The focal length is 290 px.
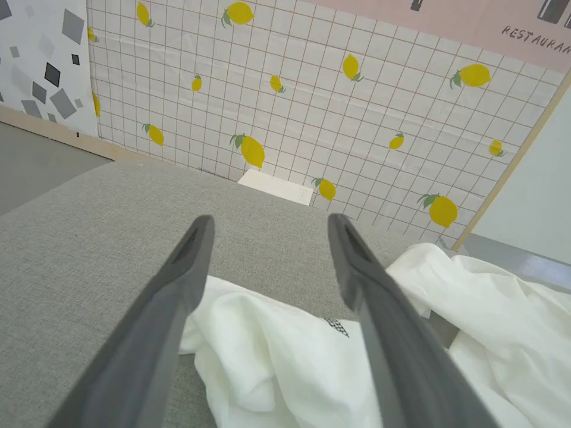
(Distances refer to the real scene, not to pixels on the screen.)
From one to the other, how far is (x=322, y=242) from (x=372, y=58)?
60.1 centimetres

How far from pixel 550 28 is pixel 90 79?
4.076 feet

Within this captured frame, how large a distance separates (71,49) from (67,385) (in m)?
1.074

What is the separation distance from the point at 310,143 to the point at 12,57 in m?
1.081

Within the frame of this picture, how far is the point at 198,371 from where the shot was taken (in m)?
0.175

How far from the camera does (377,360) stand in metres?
0.071

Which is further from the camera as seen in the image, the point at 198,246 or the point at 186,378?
the point at 186,378

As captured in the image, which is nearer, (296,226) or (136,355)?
(136,355)

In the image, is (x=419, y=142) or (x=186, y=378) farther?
(x=419, y=142)

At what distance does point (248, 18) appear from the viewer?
72.1 cm

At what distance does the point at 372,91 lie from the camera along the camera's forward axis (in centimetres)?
76.4

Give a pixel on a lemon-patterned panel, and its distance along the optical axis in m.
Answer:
[325, 89], 0.779 m

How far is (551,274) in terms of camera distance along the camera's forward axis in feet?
3.720

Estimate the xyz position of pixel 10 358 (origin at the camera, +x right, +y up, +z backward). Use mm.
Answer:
(-168, -90, -160)

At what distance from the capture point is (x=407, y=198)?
0.896 metres

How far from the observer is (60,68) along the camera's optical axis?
873 mm

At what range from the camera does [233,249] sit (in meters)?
0.283

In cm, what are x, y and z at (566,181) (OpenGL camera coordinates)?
(89.5, 10.5, -96.4)
